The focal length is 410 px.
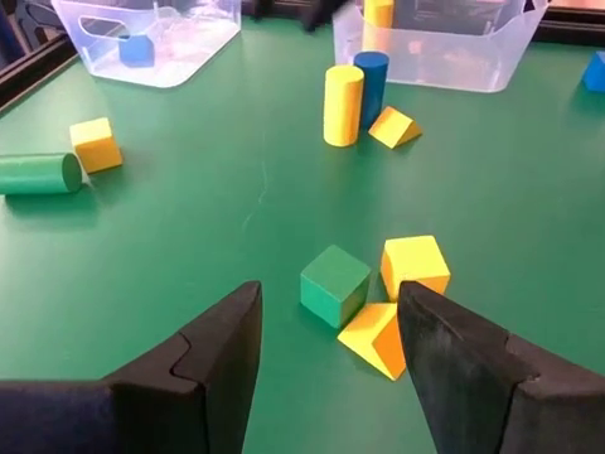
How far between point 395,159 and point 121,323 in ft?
0.798

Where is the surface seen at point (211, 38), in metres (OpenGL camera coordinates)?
(-0.105, 0.216, -0.468)

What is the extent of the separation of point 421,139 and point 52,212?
0.312m

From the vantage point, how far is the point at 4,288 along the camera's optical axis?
0.264 m

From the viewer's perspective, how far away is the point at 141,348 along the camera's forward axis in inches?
9.20

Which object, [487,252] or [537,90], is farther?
[537,90]

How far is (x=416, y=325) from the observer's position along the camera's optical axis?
3.67 inches

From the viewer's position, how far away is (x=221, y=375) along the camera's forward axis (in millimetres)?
65

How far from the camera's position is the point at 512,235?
28.9 centimetres

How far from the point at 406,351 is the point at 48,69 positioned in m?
0.544

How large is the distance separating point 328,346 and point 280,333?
0.095 ft

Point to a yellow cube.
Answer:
(414, 262)

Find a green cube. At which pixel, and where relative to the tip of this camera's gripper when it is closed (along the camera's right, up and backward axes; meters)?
(334,284), offset (0.009, -0.011, -0.114)

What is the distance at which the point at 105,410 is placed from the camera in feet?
0.114

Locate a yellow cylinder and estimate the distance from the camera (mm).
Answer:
[342, 104], 329 mm

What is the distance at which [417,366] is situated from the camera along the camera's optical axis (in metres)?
0.093

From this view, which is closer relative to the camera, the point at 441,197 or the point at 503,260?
the point at 503,260

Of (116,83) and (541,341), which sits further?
(116,83)

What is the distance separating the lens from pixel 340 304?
0.719 ft

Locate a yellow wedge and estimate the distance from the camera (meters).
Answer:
(374, 339), 0.214 meters

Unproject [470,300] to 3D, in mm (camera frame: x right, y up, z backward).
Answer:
(104, -46, -252)

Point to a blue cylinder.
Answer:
(371, 76)
